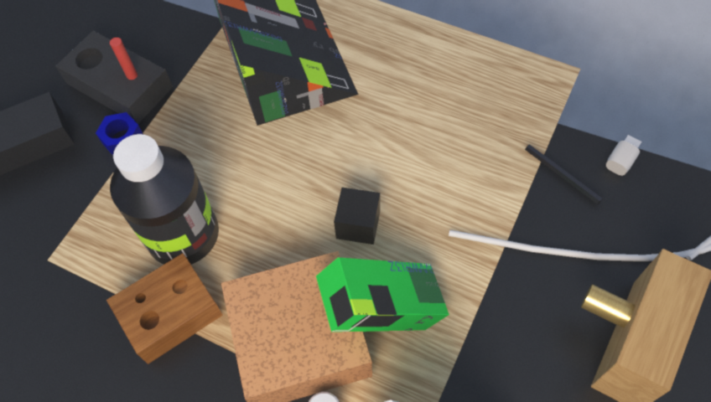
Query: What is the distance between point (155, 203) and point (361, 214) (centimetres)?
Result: 15.6
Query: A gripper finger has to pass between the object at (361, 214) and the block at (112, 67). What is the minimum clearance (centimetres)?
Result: 20.5
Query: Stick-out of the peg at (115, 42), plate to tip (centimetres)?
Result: 4.4
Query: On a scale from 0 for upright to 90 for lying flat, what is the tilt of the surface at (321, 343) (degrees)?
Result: 90
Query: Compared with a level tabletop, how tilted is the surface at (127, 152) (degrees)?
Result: 0
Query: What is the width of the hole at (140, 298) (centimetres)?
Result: 0.8
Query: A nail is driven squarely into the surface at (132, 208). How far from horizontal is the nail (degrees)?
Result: 36
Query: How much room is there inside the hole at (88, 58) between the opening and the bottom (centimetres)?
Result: 1.0
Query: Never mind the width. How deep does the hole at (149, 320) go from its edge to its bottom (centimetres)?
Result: 1.2
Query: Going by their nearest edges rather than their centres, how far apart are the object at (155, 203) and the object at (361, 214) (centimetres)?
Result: 9.7
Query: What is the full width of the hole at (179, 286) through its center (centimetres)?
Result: 1.2
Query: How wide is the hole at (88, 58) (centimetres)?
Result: 2.5
